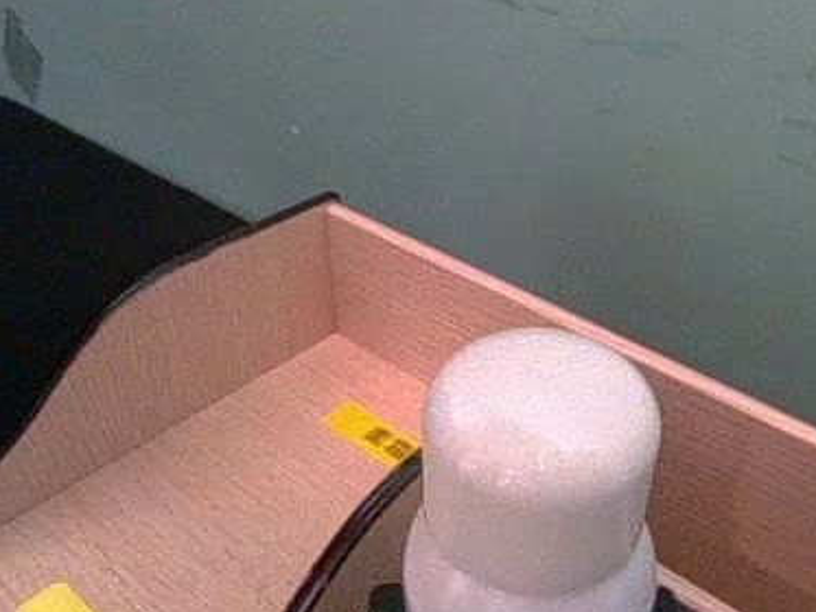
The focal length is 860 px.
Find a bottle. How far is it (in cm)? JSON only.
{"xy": [528, 549], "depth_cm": 11.5}
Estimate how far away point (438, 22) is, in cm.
38.8
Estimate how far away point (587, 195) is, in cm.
37.9
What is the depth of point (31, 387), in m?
0.427
